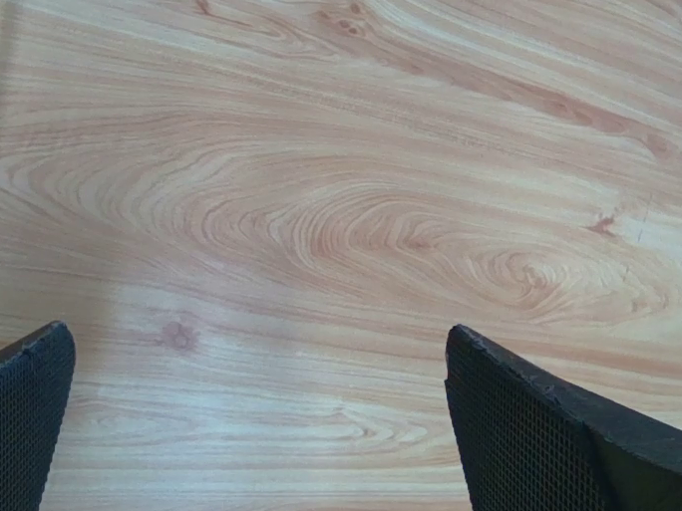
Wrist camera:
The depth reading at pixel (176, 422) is twenty-five centimetres.
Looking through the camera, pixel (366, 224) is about thirty-one centimetres away.
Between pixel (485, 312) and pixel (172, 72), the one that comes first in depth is pixel (172, 72).
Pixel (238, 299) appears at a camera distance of twenty-seven centimetres.
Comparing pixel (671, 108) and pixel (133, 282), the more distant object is pixel (671, 108).
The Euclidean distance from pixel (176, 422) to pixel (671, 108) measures thirty-seven centimetres.
